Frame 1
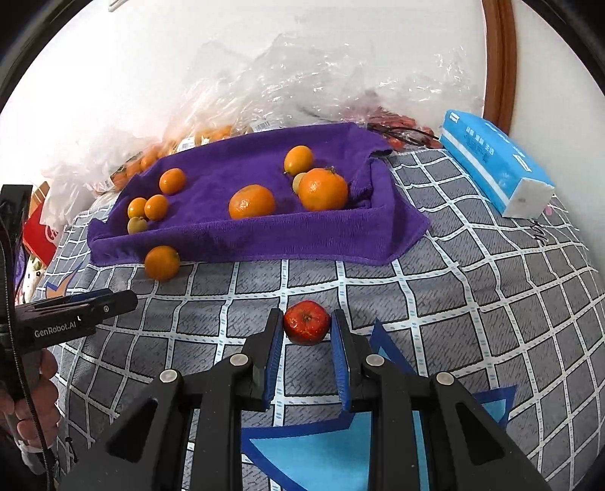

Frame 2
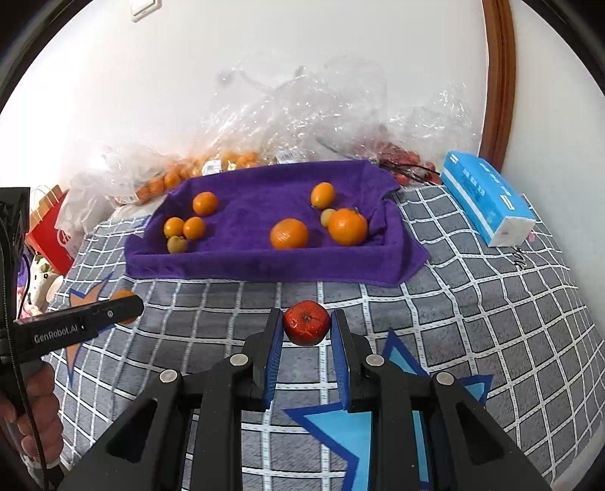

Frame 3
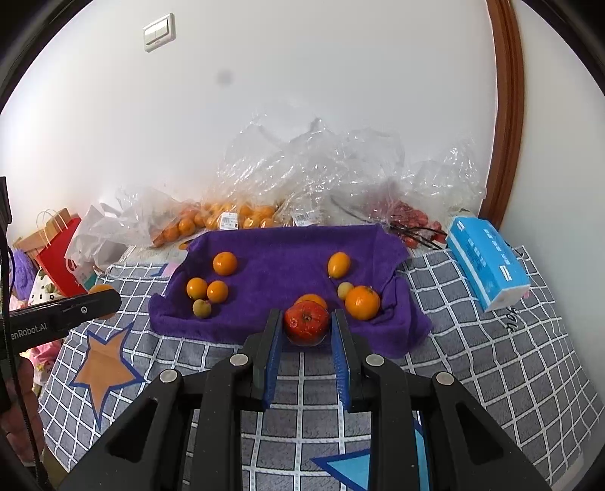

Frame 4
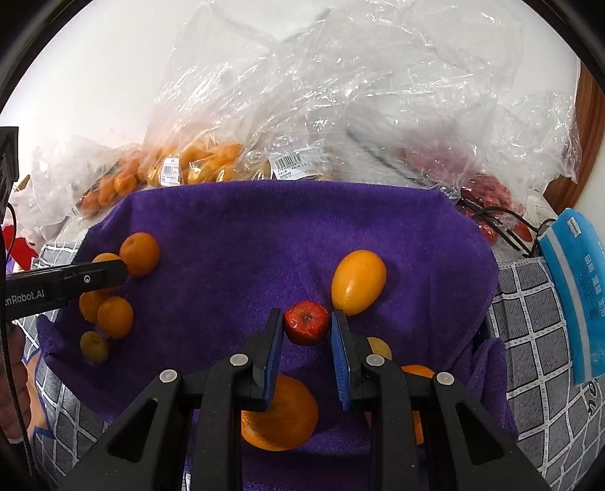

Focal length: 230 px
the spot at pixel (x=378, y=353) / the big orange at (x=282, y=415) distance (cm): 6
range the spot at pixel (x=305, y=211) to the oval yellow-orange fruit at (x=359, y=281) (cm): 8
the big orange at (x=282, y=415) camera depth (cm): 8
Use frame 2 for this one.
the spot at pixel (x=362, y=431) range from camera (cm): 13
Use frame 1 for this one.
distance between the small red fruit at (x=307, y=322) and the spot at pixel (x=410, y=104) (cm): 39
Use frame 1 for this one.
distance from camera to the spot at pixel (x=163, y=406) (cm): 5
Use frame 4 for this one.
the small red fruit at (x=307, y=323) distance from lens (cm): 11
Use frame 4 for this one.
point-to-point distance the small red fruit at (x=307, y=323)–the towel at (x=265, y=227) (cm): 11
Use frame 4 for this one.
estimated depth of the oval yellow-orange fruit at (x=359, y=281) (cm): 13
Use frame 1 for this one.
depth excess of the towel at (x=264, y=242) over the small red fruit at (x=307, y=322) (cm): 7
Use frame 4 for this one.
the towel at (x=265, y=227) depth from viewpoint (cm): 19
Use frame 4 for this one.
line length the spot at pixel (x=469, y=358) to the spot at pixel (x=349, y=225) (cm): 13
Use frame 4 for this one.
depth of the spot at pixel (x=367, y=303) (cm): 13
